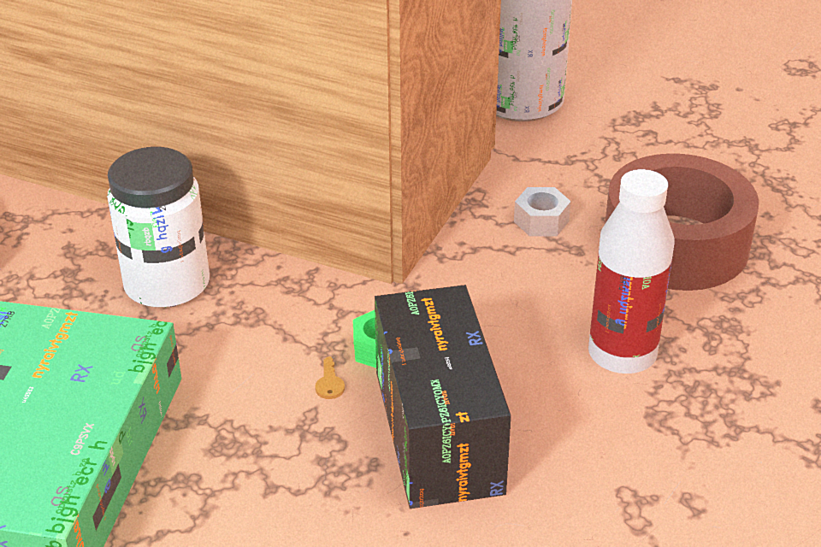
The distance between the camera and the nut seen at (541, 211) comes out to 106 cm.
The key seen at (329, 382) is at a depth of 93 cm.
Of the two, the box seen at (441, 397) and the spot at pixel (94, 259), the one nearest the camera is the box seen at (441, 397).
The bottle seen at (632, 276) lies at roughly 89 cm from the camera.
The range from the camera to the spot at pixel (686, 281) is 101 cm.
